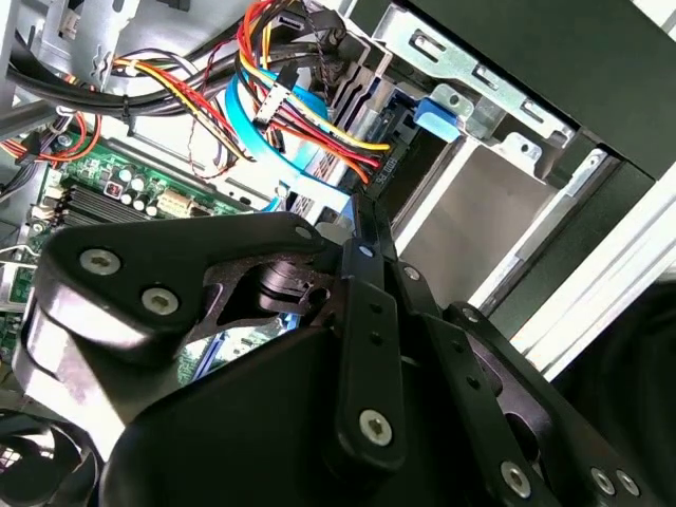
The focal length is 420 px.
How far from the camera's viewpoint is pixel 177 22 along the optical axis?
0.263 meters

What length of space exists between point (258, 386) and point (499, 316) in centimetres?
13.9

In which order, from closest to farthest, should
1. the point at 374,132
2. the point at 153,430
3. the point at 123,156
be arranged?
1. the point at 153,430
2. the point at 374,132
3. the point at 123,156

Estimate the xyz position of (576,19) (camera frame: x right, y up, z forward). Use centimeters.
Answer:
(7.5, 7.2, 12.9)

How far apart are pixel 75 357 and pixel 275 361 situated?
3.3cm

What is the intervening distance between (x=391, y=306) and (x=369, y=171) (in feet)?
0.251

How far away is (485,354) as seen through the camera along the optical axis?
0.358 ft

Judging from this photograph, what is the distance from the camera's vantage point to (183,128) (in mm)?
290

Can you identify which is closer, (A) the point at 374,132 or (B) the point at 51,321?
(B) the point at 51,321

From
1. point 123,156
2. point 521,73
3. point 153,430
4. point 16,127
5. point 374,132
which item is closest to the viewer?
point 153,430

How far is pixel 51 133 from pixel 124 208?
0.063 metres

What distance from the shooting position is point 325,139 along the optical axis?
0.505ft

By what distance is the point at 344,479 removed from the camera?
6.2 centimetres

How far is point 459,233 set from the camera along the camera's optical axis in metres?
0.255

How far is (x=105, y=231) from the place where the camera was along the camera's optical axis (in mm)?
78

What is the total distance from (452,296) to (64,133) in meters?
0.268

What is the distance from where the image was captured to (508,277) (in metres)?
0.178

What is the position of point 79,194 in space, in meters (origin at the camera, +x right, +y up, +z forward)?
(-0.179, 0.039, 0.289)

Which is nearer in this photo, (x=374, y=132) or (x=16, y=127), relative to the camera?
(x=374, y=132)

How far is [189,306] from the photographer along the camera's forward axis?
0.072 m

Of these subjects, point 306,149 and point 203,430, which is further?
point 306,149

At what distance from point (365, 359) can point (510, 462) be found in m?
0.029

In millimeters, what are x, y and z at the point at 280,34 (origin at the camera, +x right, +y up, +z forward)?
(-29, 112, 213)
